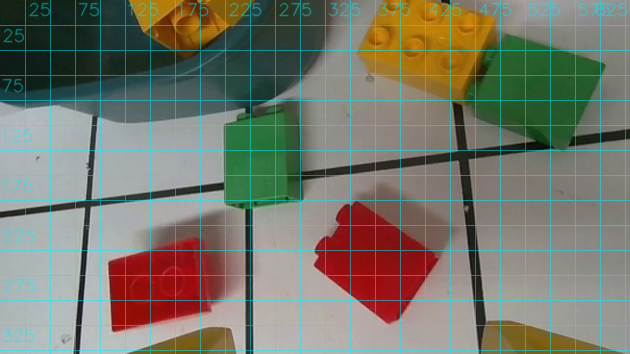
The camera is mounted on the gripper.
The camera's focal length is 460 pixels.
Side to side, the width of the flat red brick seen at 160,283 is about 3.1 cm.
